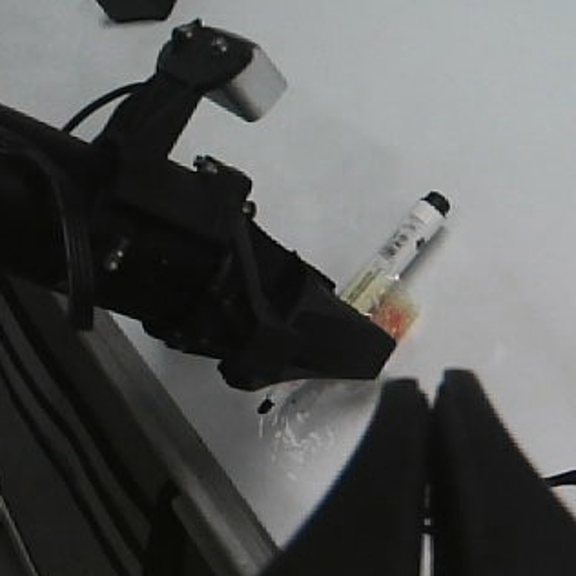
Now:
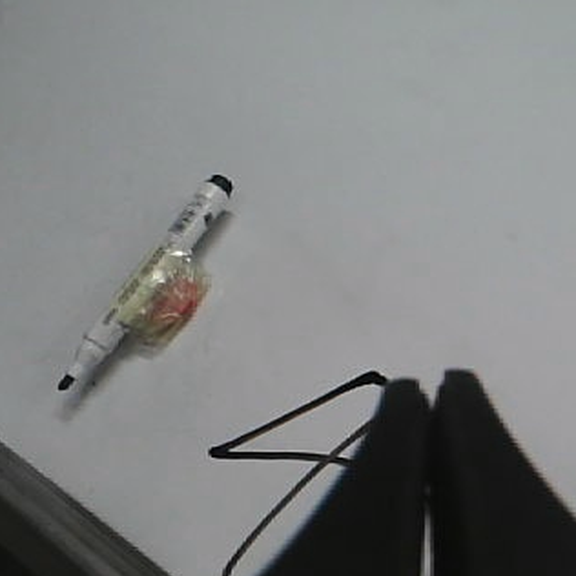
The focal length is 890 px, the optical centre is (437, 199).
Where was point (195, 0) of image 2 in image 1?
out of view
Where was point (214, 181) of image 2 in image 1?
[429, 200]
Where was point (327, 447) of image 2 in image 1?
hidden
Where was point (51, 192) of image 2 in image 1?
[271, 166]
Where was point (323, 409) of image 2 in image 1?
hidden
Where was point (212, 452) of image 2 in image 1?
hidden
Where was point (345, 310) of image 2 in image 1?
[559, 386]
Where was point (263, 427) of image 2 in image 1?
hidden
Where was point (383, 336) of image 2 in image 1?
out of view
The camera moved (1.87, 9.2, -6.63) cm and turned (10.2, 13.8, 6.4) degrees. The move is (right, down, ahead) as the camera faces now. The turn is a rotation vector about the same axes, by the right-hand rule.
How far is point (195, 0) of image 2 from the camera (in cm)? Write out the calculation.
Same point in image 1: out of view, so can't triangulate
Estimated depth ≈ 62.6 cm
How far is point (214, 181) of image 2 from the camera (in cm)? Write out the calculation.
Same point in image 1: (429, 200)
Lens distortion: small
With the camera's turn undone = (429, 200) rotated by (-10.2, -13.8, -6.4) degrees = (217, 377)
Disparity in y = 377 - 181 = 196 px
Pixels from centre = 377 - 199 = 178 px
Depth = (focal length * move down - pixels from centre * move ahead) / disparity = (890 * 9.2 - 178 * (-6.63)) / 196 = (8188 - (-1180.14)) / 196 = 9368.14 / 196 = 47.8 cm
